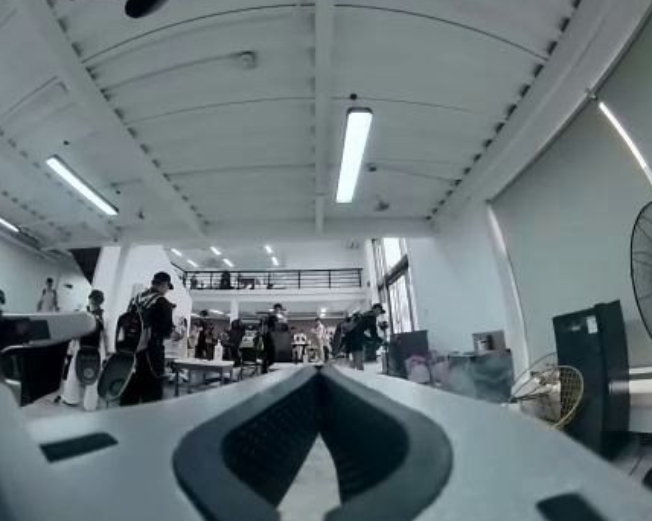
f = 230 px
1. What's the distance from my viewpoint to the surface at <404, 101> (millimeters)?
~1665 mm.
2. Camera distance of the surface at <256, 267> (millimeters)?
~5612 mm.
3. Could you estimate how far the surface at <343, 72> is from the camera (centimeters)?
~142.4 cm.
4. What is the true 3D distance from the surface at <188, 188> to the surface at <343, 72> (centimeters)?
~227.5 cm.
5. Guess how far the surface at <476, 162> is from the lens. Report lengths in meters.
~2.344 m.
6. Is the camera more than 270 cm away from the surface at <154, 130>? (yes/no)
No.
